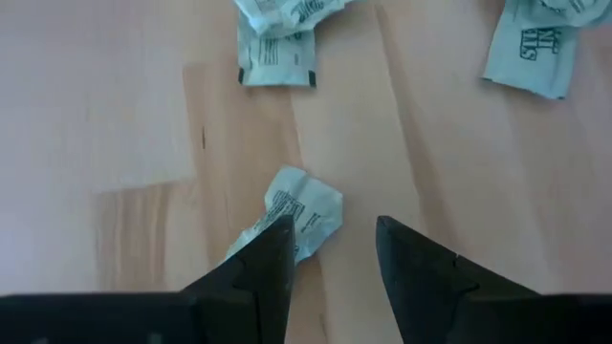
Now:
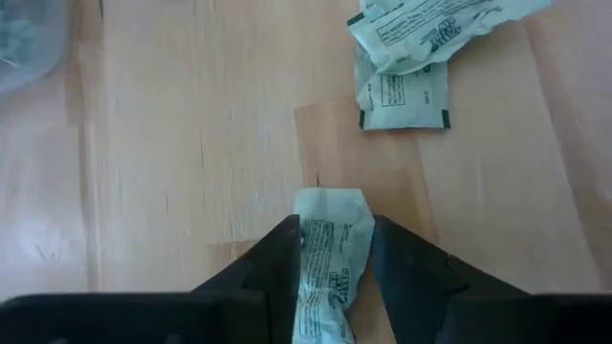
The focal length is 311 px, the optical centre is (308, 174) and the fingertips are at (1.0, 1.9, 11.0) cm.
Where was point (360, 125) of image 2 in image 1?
[240, 81]
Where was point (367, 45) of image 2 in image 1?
[247, 11]
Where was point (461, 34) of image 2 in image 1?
[324, 9]
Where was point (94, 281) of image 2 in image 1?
out of view
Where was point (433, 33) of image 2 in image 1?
[301, 6]
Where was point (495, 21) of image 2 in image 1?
[348, 0]
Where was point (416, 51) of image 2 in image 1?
[287, 19]
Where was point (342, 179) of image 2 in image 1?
[226, 132]
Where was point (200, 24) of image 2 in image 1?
out of view
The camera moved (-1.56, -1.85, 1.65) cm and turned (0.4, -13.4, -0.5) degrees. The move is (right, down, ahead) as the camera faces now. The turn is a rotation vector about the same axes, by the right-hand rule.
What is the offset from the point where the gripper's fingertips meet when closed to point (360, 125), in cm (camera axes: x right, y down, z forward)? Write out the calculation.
In image 1: (240, 81)
Lens distortion: small
Without the rotation = (240, 81) rotated by (-0.4, 13.4, 0.5) degrees = (315, 85)
Shift in x = 315 − 360 = -45 px
Pixels from centre = 315 − 308 = 7 px
Depth = (focal length × move right − pixels from centre × move ahead) ÷ shift = (311 × (-1.56) − 7 × 1.65) ÷ (-45) = (-485.16 − 11.55) ÷ (-45) = -496.71 ÷ (-45) = 11.0 cm
Right of the camera = (x − centre x) × depth ÷ focal length = (360 − 308) × 11.0 ÷ 311 = 1.8 cm
Down from the camera = (y − centre y) × depth ÷ focal length = (125 − 174) × 11.0 ÷ 311 = -1.7 cm
Offset = (right, down, depth) − fingertips = (1.8, -1.7, 11.0) − (1.0, 1.9, 11.0) = (0.8, -3.6, 0.0) cm
Between the fingers? no
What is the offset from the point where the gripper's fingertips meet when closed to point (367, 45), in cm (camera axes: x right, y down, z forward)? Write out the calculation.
In image 1: (247, 11)
Lens distortion: small
Without the rotation = (247, 11) rotated by (-0.4, 13.4, 0.5) degrees = (322, 16)
Shift in x = 322 − 367 = -45 px
Pixels from centre = 322 − 308 = 14 px
Depth = (focal length × move right − pixels from centre × move ahead) ÷ shift = (311 × (-1.56) − 14 × 1.65) ÷ (-45) = (-485.16 − 23.1) ÷ (-45) = -508.26 ÷ (-45) = 11.3 cm
Right of the camera = (x − centre x) × depth ÷ focal length = (367 − 308) × 11.3 ÷ 311 = 2.1 cm
Down from the camera = (y − centre y) × depth ÷ focal length = (45 − 174) × 11.3 ÷ 311 = -4.7 cm
Offset = (right, down, depth) − fingertips = (2.1, -4.7, 11.3) − (1.0, 1.9, 11.0) = (1.1, -6.6, 0.3) cm
Between the fingers? no
